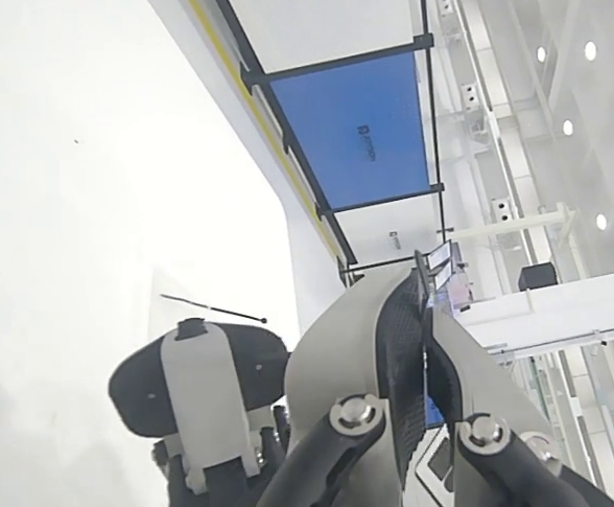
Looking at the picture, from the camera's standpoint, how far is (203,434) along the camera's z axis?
0.535 feet

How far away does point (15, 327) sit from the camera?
0.274 meters

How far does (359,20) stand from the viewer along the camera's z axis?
2.505 m

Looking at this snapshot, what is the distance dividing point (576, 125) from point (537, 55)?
1.111m

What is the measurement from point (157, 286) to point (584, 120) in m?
5.322

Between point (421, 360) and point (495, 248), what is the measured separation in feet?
17.435

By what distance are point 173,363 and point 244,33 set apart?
8.944 ft

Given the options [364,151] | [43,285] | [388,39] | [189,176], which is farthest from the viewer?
[364,151]

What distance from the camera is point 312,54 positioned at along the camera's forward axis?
8.816 feet

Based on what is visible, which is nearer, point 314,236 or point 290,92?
point 290,92

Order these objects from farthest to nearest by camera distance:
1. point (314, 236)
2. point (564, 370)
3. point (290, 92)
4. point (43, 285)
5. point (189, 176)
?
point (564, 370) > point (314, 236) > point (290, 92) > point (189, 176) > point (43, 285)

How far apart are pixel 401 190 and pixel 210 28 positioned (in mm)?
1544

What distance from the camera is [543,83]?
17.433ft

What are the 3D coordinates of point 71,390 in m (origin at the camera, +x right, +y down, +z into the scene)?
(-0.127, 0.078, 0.293)

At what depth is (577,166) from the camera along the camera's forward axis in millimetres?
4883

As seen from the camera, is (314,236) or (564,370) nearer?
(314,236)

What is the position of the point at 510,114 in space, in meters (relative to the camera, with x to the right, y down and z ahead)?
(2.487, -1.721, 5.525)

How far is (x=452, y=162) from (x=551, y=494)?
5.610m

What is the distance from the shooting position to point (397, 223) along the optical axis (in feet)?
12.304

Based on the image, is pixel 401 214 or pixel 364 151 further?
pixel 401 214

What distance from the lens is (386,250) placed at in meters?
4.032

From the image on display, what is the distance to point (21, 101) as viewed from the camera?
12.72 inches

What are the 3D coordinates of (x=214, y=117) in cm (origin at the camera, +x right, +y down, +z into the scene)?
(-9.8, -15.3, 60.3)
